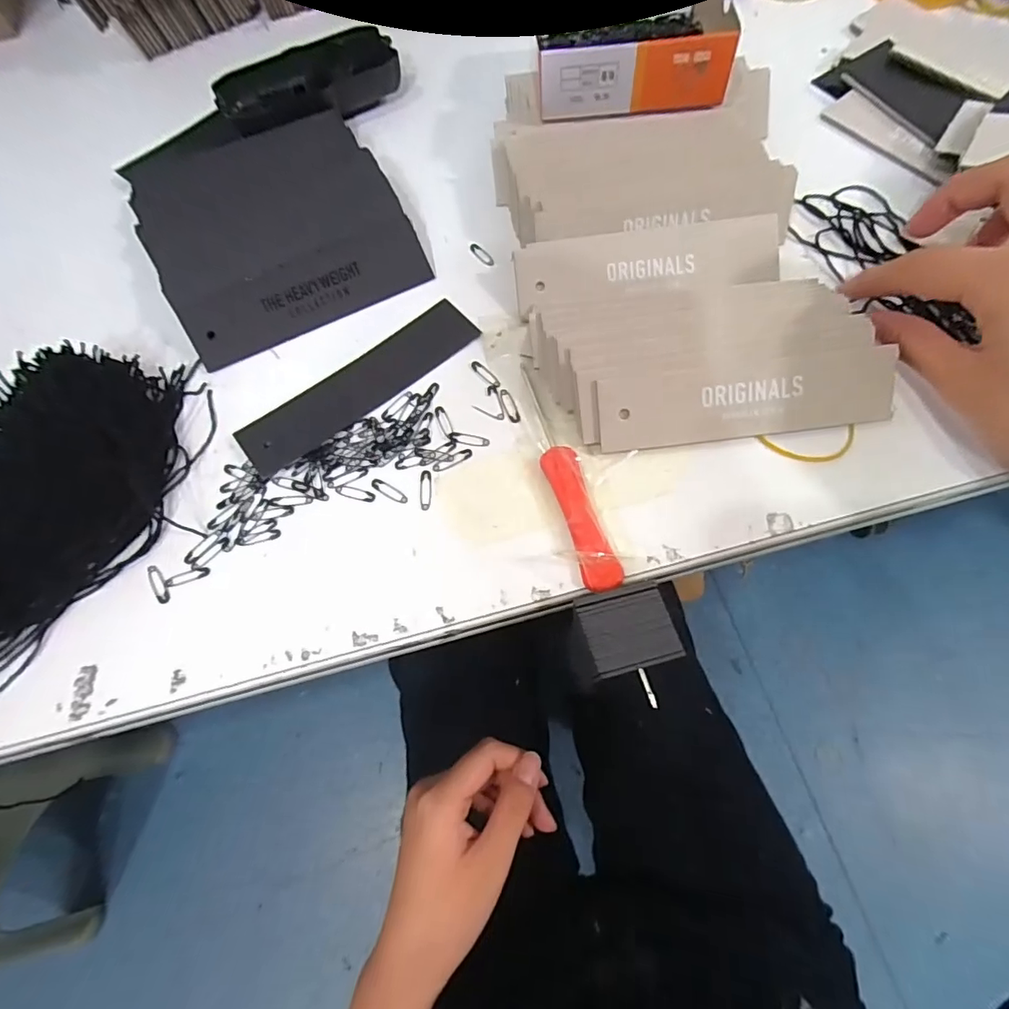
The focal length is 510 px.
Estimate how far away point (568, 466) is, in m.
0.218
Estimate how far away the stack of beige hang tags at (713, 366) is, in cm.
22.5
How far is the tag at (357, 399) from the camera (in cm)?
25.1
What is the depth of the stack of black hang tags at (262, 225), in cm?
27.8
